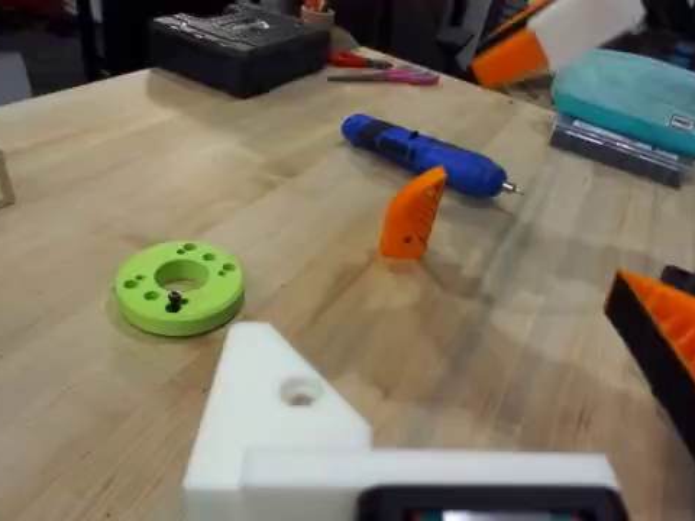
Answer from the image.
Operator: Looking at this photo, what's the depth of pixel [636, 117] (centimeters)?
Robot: 72.5 cm
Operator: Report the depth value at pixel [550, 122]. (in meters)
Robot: 0.848 m
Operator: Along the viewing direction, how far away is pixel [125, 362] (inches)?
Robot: 13.6 in
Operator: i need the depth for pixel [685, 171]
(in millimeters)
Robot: 705 mm
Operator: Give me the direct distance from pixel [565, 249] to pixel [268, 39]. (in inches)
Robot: 19.3 in
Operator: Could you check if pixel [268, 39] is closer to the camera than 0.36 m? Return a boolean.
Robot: false
